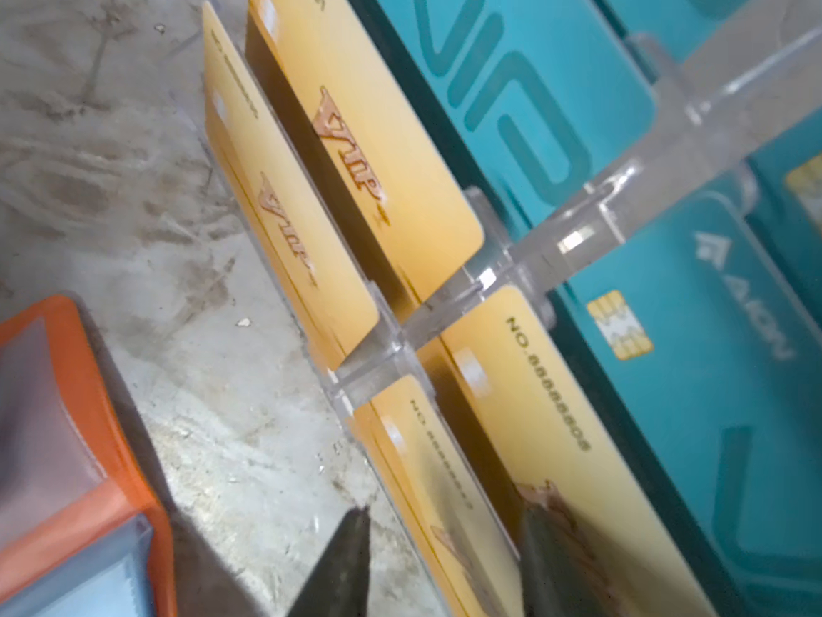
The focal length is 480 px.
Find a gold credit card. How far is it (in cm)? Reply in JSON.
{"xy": [310, 256], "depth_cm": 12.3}
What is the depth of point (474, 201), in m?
0.08
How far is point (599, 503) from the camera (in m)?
0.09
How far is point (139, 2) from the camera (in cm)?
17.2
